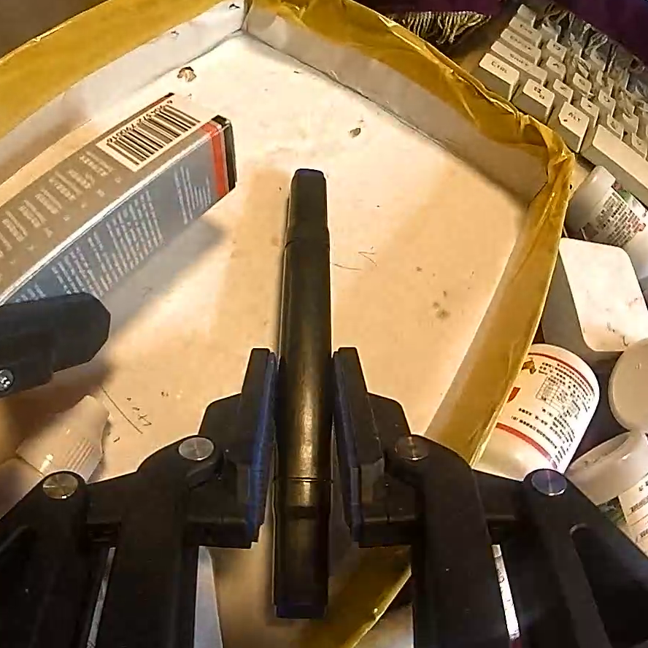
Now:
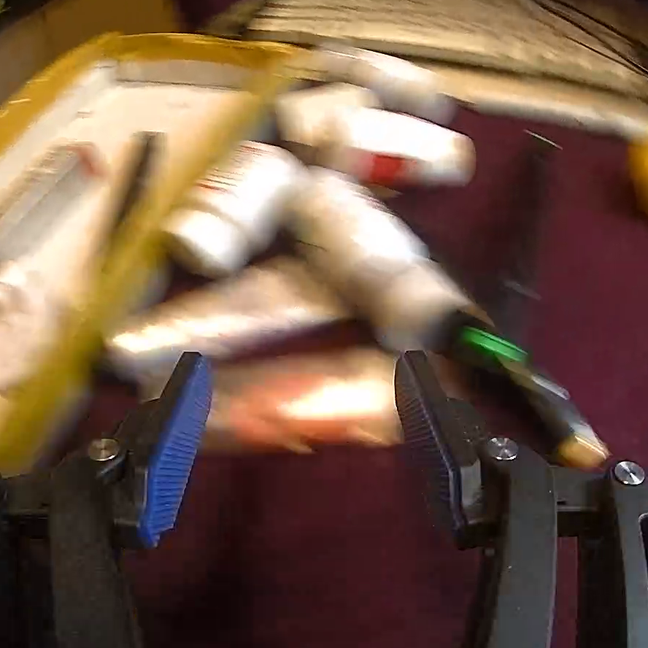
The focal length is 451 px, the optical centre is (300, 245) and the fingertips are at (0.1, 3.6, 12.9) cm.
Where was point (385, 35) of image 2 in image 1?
[623, 161]
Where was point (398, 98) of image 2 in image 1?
out of view
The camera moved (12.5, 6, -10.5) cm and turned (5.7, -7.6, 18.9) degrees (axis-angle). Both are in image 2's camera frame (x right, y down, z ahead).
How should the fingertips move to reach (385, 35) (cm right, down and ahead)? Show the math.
Match in image 1: (623, 161)
Lens distortion: too large to triangulate
Depth by eye ≈ 28.1 cm
Right of the camera ≈ 5.8 cm
Down from the camera ≈ -14.4 cm
From the fingertips = (right, down, depth) − fingertips = (5.8, -14.4, 28.1) − (0.1, 3.6, 12.9) = (5.7, -18.0, 15.2) cm
Would the fingertips close on that exact spot? no
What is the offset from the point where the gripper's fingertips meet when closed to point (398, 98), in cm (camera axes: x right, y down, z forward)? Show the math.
Match in image 1: out of view, so can't triangulate
Depth by eye ≈ 23.8 cm
Right of the camera ≈ 5.5 cm
Down from the camera ≈ -8.2 cm
From the fingertips = (right, down, depth) − fingertips = (5.5, -8.2, 23.8) − (0.1, 3.6, 12.9) = (5.4, -11.8, 10.9) cm
Would the fingertips close on that exact spot? no
